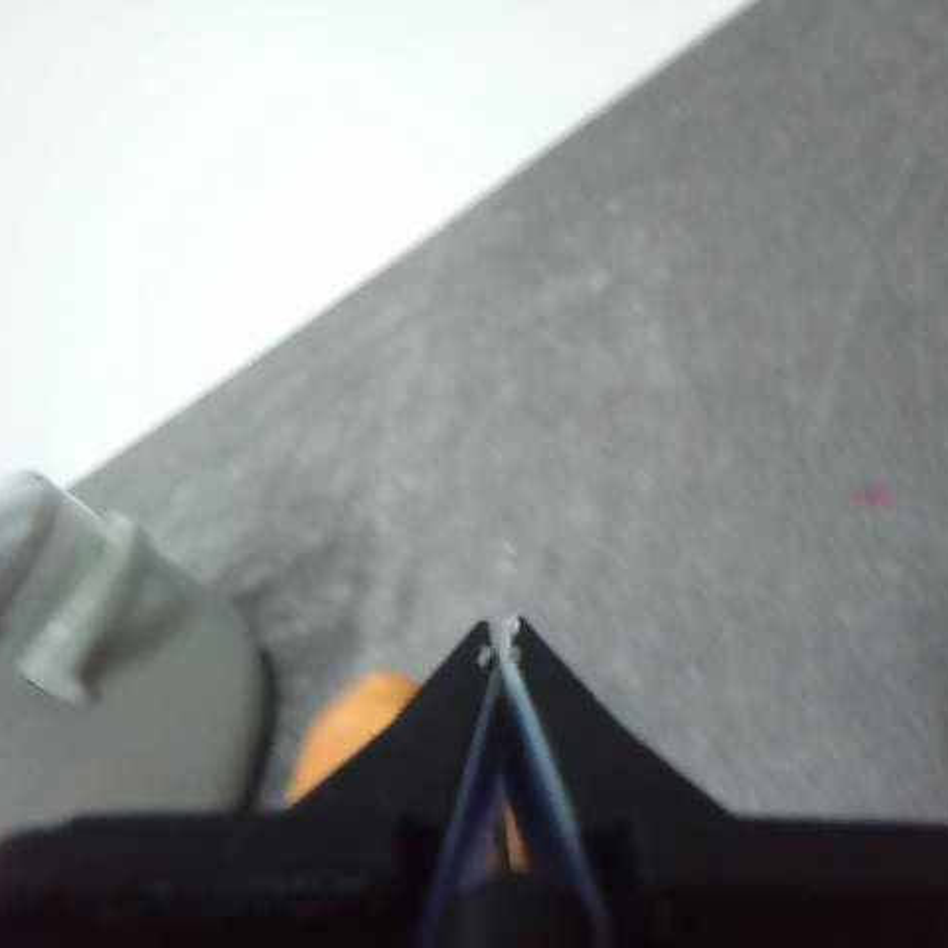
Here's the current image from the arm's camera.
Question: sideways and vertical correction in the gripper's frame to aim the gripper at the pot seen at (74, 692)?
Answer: Left 150 millimeters; down 114 millimeters

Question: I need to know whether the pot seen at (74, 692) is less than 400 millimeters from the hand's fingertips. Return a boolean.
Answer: True

